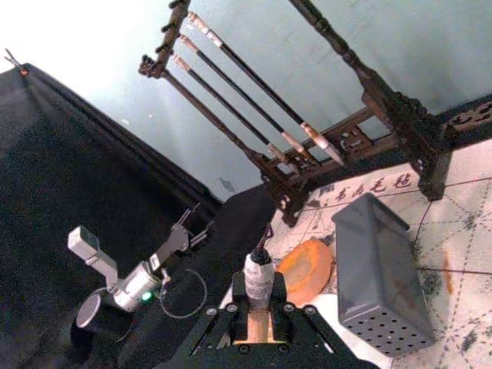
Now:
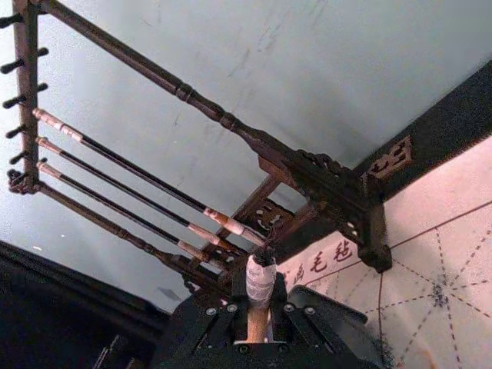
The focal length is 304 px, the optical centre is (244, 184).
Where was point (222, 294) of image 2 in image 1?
[287, 192]
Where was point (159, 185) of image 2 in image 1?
[271, 95]
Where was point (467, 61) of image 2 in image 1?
out of view
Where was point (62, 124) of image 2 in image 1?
[209, 30]
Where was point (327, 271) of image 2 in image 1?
[384, 193]
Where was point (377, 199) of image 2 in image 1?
[448, 146]
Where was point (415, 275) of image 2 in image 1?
[458, 207]
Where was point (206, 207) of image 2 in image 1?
[303, 121]
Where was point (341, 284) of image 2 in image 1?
[395, 203]
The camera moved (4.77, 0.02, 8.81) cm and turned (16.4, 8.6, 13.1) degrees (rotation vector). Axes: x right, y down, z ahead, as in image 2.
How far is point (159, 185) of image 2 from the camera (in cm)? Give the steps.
Same point in image 1: (271, 95)
Lens distortion: small
Corrected for the turn = (271, 95) rotated by (-16.4, -8.6, -13.1) degrees = (215, 185)
Shift in x = 215 - 159 = 56 px
Pixels from centre = 215 - 244 = -29 px
Depth = (focal length × move right - pixels from centre × move ahead) / shift = (304 × 4.77 - (-29) × 8.81) / 56 = (1450.08 - (-255.49)) / 56 = 1705.57 / 56 = 30.5 cm
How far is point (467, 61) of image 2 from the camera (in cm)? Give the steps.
Same point in image 1: out of view, so can't triangulate
Depth by eye ≈ 26.2 cm
